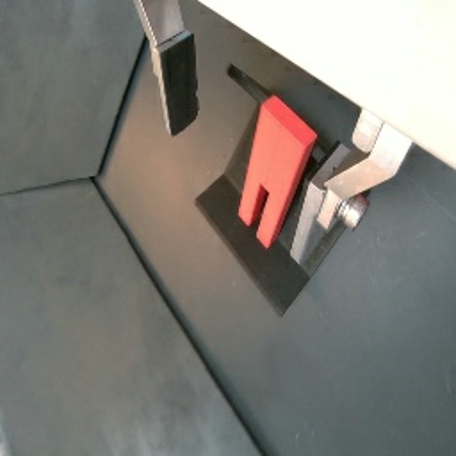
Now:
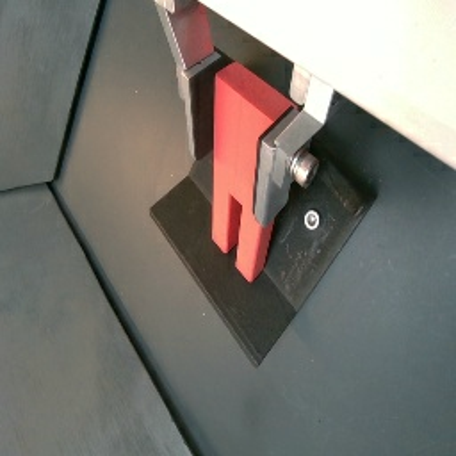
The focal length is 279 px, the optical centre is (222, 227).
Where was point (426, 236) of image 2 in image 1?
[404, 219]
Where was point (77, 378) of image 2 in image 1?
[127, 337]
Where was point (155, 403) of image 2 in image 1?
[192, 357]
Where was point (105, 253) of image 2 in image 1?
[146, 237]
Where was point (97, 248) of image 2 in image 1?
[137, 233]
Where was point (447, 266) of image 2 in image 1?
[418, 240]
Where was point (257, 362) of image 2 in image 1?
[281, 313]
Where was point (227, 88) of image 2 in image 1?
[271, 117]
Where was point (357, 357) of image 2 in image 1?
[354, 309]
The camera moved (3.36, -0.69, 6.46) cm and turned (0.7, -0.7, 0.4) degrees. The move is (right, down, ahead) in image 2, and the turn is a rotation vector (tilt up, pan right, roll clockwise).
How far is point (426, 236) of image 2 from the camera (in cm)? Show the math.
Same point in image 1: (404, 219)
Lens distortion: small
Without the rotation = (404, 219) rotated by (-0.7, 0.7, -0.4) degrees = (409, 221)
Disparity in x = 409 - 426 = -17 px
Pixels from centre = 409 - 222 = 187 px
Depth = (focal length * move right - pixels from centre * move ahead) / disparity = (279 * 3.36 - 187 * 6.46) / (-17) = (937.44 - 1208.02) / (-17) = -270.58 / (-17) = 15.9 cm
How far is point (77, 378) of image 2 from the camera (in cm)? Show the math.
Same point in image 1: (127, 337)
Lens distortion: small, but non-square pixels can throw off triangulation
Depth: about 27.6 cm
